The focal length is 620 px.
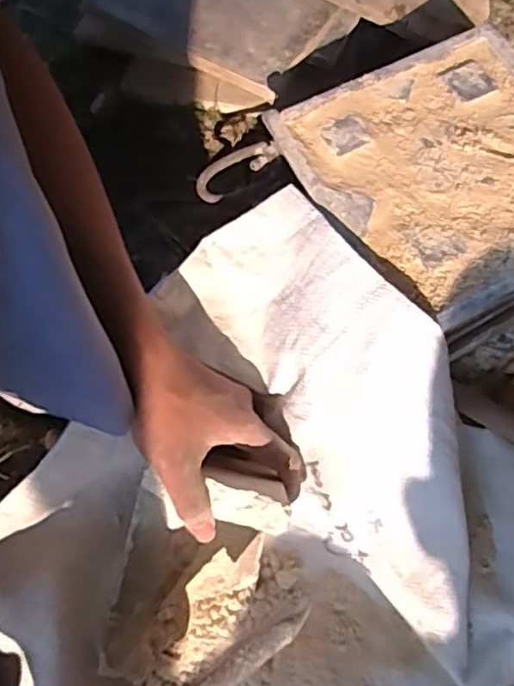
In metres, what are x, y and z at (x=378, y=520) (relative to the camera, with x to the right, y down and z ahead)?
(0.090, 0.122, 0.466)

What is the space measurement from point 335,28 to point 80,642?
60.5 cm

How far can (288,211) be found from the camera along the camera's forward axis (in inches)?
18.58

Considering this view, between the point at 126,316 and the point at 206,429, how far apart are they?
93 mm

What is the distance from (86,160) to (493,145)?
1.032ft

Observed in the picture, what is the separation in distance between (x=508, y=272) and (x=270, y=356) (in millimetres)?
187

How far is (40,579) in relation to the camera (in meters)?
0.496

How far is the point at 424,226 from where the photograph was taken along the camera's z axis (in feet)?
1.470

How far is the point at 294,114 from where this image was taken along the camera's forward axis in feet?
1.620

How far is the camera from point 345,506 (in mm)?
472

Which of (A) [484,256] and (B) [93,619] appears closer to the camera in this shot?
(A) [484,256]

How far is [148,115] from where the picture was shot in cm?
66.4

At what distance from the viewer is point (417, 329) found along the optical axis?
1.368 feet

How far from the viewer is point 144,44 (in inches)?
25.30

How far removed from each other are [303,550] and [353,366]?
0.541 ft

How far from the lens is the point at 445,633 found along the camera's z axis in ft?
1.481

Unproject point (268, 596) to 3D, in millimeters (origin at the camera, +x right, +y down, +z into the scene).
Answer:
(12, 184, 509)

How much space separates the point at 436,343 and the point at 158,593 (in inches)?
10.63

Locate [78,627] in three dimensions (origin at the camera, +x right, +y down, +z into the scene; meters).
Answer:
(-0.124, 0.194, 0.498)
